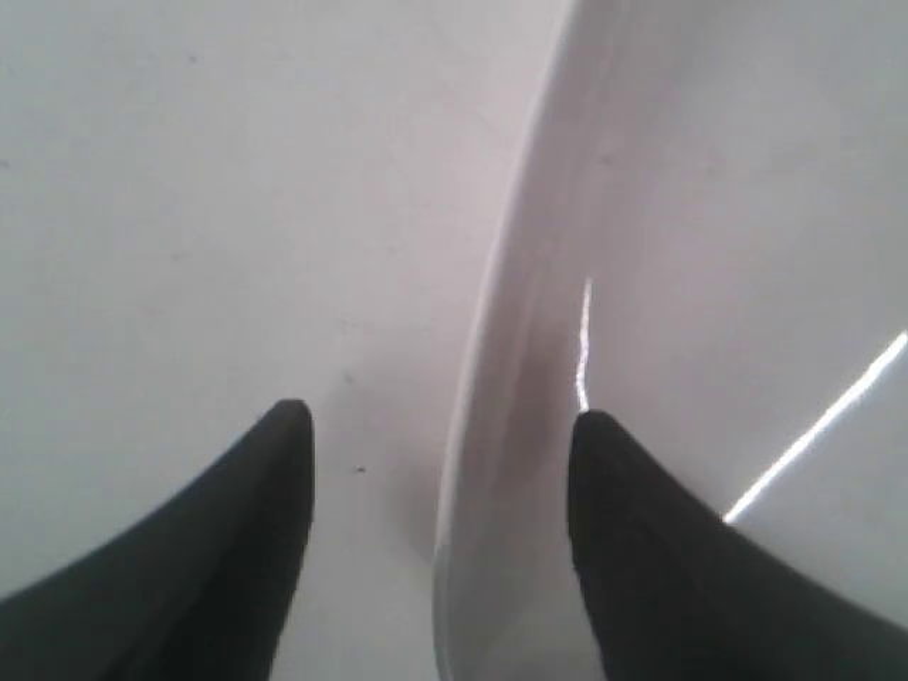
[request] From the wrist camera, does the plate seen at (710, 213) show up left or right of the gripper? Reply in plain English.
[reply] Easy: right.
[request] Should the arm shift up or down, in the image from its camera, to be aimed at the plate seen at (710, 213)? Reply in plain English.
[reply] Looks like up.
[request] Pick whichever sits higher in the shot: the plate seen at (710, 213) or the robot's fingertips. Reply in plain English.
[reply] The plate seen at (710, 213) is higher in the shot.
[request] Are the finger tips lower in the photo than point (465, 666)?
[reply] No.
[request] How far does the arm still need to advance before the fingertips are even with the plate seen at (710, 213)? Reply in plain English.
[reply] 40 mm ahead.
